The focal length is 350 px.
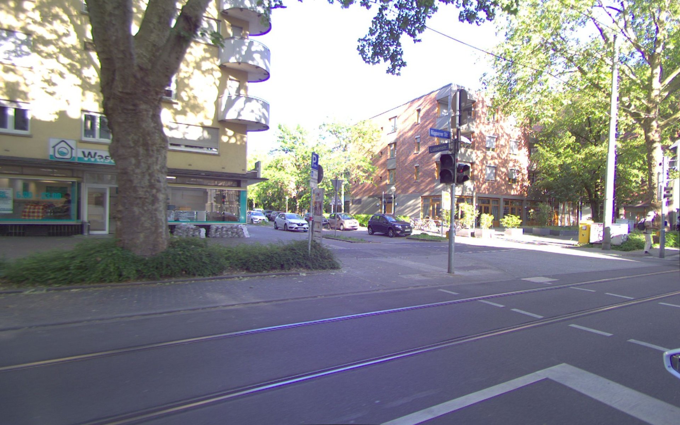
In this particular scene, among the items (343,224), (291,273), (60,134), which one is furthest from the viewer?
(343,224)

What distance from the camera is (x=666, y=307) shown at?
591cm

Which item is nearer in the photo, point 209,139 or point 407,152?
point 209,139

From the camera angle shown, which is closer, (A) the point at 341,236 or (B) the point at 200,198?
(A) the point at 341,236

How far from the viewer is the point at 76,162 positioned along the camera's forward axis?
14.7m

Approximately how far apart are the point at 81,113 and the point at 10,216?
16.4 ft

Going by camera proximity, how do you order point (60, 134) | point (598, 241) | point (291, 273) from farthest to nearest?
point (598, 241) > point (60, 134) > point (291, 273)

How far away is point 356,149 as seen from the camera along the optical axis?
40035 mm

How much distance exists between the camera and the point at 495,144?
37.3 metres

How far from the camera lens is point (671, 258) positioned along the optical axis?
12820 mm

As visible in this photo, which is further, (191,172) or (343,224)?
(343,224)

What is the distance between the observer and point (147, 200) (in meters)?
7.08

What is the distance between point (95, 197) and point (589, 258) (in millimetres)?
23517

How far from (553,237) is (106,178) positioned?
27.0 m

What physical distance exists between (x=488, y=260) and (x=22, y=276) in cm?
1192

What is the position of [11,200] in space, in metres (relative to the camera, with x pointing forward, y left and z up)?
(16.06, 15.23, 0.64)

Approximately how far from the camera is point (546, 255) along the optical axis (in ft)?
43.9

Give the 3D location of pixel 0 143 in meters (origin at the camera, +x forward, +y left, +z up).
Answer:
(14.15, 13.87, 2.80)

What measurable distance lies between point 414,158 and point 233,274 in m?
32.9

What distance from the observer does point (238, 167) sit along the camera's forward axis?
18800 millimetres

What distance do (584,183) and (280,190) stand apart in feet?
150

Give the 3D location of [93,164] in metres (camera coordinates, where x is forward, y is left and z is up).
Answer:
(14.93, 10.67, 2.09)

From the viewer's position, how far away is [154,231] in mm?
7167
